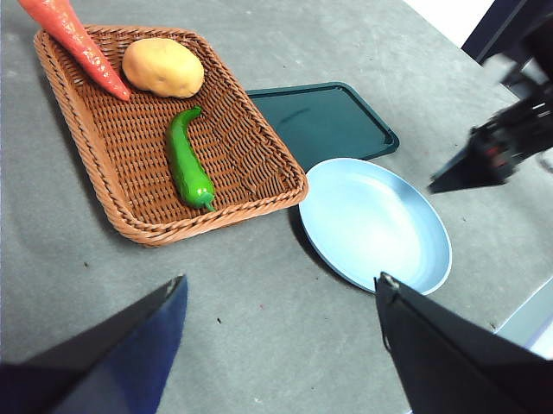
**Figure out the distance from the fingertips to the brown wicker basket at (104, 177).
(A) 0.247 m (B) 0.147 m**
(A)

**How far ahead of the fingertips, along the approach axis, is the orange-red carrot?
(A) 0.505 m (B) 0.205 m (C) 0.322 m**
(C)

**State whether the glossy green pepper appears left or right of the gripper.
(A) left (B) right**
(A)

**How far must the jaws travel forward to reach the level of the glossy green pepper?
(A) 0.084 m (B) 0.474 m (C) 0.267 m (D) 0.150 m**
(C)

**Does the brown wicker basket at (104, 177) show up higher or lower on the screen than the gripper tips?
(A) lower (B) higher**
(B)

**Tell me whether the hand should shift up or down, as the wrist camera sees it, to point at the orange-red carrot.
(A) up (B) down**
(A)

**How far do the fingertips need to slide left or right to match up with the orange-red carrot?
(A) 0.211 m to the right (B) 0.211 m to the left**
(B)

